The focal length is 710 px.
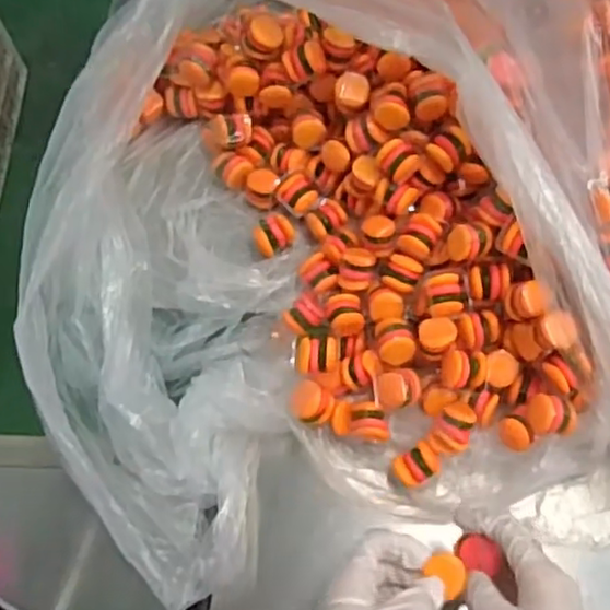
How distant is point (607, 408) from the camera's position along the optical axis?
0.508 metres

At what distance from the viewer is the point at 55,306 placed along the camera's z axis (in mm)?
586

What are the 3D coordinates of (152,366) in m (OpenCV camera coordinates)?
(-0.120, 0.049, 0.585)

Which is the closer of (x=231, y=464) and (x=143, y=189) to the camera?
(x=231, y=464)

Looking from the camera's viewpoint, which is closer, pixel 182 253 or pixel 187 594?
pixel 187 594

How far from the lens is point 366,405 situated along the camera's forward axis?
0.565 meters

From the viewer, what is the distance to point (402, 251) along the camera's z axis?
0.581 m

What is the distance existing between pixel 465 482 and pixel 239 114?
14.59 inches

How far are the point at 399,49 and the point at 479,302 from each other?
20.9cm

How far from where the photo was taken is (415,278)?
576 millimetres

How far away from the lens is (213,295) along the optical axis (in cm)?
61.0

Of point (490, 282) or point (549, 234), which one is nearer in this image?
point (549, 234)

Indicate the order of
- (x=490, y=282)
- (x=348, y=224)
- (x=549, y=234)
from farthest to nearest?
(x=348, y=224), (x=490, y=282), (x=549, y=234)

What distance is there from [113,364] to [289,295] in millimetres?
155

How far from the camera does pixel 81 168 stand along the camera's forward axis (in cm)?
52.4

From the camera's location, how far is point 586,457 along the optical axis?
53.5cm

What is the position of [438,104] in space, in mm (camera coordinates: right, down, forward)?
(112, -167, 582)

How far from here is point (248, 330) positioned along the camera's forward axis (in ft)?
1.942

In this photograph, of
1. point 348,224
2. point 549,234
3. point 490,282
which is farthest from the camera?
point 348,224

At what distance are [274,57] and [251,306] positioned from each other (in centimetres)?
21.2

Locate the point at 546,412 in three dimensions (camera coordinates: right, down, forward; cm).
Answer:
(18.2, 8.1, 52.5)

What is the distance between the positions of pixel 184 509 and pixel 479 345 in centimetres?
25.6

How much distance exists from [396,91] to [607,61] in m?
0.167
